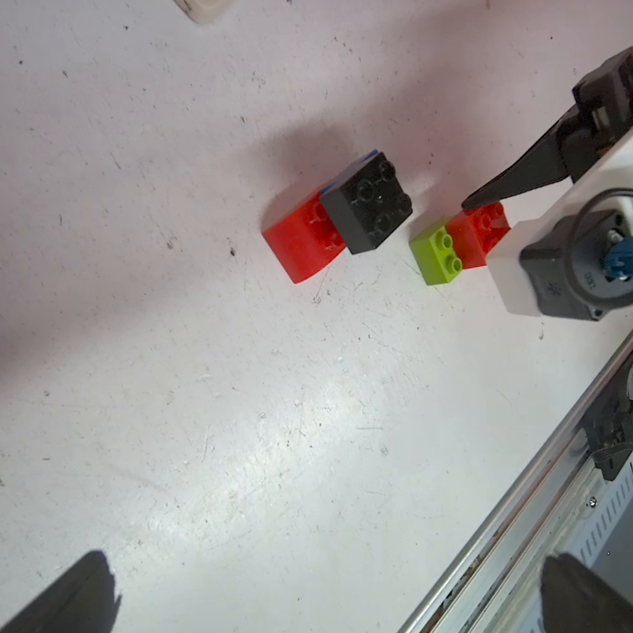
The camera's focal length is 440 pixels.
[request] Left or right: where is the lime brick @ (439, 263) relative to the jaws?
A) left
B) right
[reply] B)
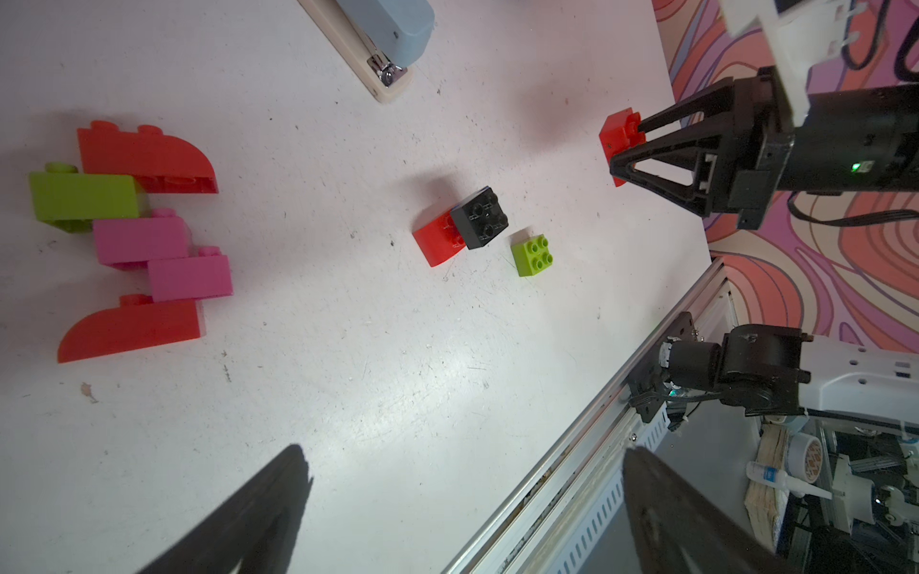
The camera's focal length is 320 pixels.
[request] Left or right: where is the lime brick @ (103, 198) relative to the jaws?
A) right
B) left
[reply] B)
